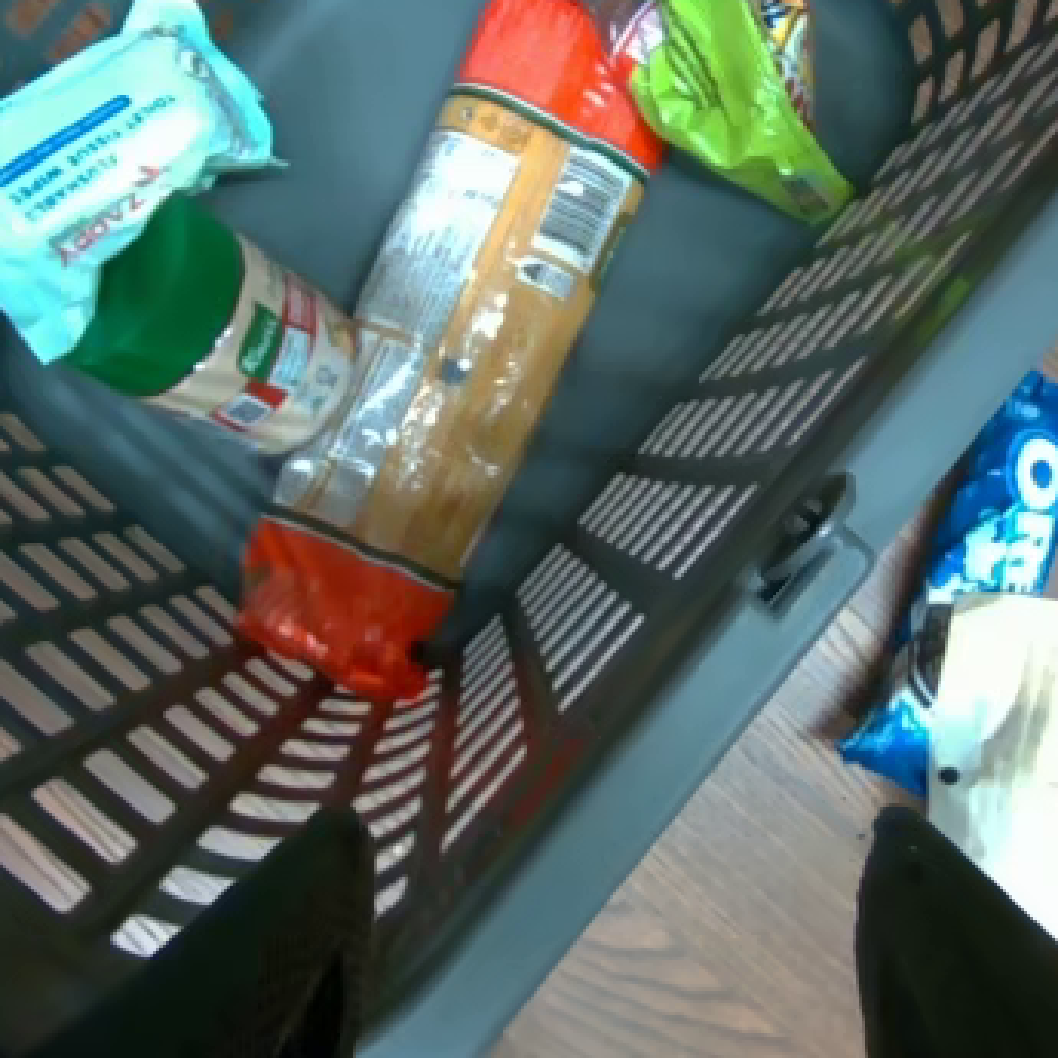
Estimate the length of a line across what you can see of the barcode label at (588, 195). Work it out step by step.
Actual size ≈ 4.3 cm
Endpoints: (561, 259), (605, 158)
Size in the image = √((605 - 561)² + (259 - 158)²) = 110 px
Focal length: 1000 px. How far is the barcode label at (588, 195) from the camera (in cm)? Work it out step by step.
Distance = focal length × actual size / size in the image = 1000 × 4.3 / 110 = 39.1 cm
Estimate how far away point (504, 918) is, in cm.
15.7
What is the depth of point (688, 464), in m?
0.282
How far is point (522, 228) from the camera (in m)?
0.380
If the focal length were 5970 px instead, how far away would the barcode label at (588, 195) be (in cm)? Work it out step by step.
Distance = focal length × actual size / size in the image = 5970 × 4.3 / 110 = 233.4 cm
